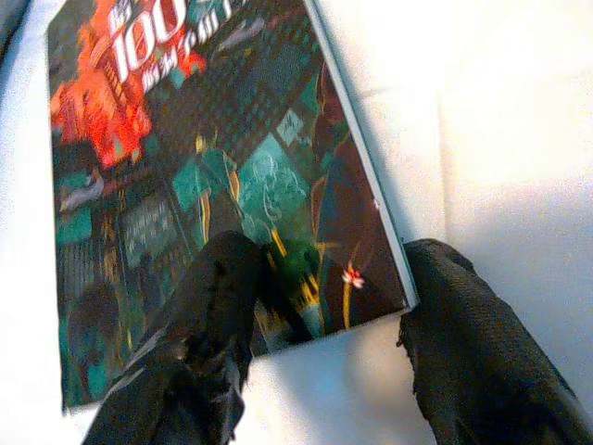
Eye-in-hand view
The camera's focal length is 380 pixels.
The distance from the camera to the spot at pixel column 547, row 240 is 4 inches.
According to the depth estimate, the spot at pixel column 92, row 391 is 6 inches from the camera.
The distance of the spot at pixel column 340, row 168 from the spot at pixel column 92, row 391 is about 5 inches.
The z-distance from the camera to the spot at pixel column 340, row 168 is 4 inches.
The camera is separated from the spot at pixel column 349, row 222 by 4 inches.
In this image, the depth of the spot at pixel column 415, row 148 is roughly 4 inches.
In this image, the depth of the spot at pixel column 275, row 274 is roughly 4 inches.
